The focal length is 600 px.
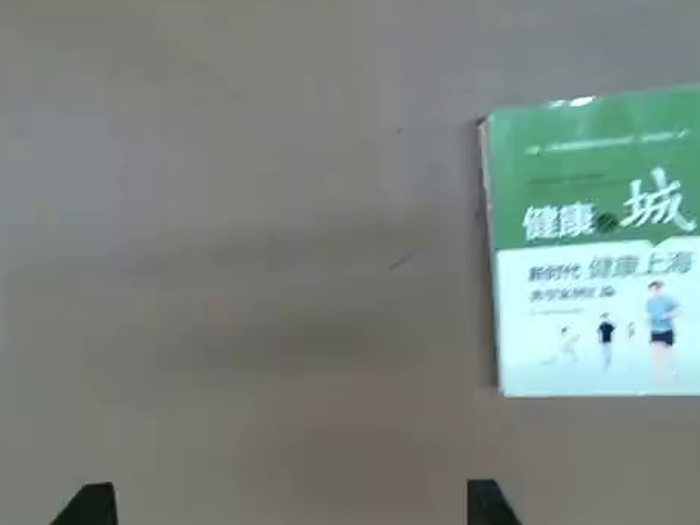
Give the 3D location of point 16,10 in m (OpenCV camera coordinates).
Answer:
(-0.329, -0.249, 0.577)

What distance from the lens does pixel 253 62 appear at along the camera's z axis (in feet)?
1.790

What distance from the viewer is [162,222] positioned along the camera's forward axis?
0.587 metres

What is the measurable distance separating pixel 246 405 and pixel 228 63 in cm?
33.4

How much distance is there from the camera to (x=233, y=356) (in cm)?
59.7

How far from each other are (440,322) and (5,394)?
49.3cm

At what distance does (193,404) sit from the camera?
61.3cm

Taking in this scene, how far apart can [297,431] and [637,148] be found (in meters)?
0.398

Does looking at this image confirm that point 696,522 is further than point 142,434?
No

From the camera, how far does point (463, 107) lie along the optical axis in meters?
0.520

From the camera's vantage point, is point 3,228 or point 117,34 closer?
point 117,34

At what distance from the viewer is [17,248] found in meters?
0.620

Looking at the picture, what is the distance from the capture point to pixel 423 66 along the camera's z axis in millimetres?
520

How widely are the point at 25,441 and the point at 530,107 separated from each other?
2.080 feet

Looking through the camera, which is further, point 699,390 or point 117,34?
point 117,34

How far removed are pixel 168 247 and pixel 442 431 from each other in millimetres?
323

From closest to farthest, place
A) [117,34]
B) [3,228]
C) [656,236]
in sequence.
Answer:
1. [656,236]
2. [117,34]
3. [3,228]

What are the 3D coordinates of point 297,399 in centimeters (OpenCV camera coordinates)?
(-5.3, 13.7, 59.1)

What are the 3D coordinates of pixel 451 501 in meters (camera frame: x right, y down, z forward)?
(0.099, 0.233, 0.579)

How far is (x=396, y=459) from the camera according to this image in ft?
1.910

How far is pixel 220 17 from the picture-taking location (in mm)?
544

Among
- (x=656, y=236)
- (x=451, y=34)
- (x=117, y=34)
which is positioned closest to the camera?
(x=656, y=236)

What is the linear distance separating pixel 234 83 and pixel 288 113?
0.191 feet
